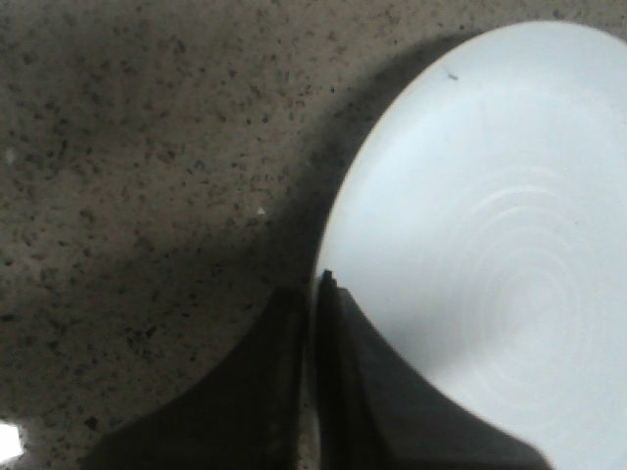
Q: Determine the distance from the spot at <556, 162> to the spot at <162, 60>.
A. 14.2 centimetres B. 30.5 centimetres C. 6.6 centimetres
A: A.
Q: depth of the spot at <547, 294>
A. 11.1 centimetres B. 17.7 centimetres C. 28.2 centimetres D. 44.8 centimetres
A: B.
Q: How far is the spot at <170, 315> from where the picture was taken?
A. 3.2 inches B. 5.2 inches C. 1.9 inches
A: B.
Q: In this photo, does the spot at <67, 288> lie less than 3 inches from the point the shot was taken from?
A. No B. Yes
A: A.
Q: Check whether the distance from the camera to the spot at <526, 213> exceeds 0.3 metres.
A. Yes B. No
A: B.
